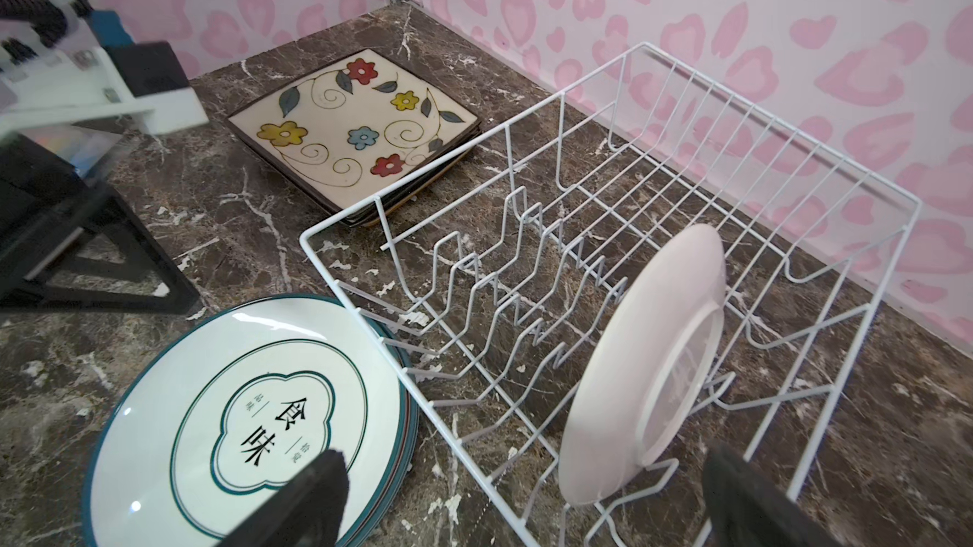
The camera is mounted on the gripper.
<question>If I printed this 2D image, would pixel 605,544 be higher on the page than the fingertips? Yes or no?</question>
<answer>No.</answer>
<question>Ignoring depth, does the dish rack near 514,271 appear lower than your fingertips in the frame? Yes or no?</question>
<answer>No.</answer>
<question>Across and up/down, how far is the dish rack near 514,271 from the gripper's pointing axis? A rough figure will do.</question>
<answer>The in-plane displacement from the gripper axis to the dish rack near 514,271 amounts to 0.01 m to the left and 0.11 m down.</answer>
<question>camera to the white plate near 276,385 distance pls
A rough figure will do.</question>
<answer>0.30 m.</answer>
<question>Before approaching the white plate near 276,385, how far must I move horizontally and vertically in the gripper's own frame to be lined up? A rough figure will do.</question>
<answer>Aligning the claw with the white plate near 276,385 in the tool frame takes 0.20 m to the left and 0.14 m down.</answer>
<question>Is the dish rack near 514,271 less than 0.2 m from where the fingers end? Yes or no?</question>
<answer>no</answer>
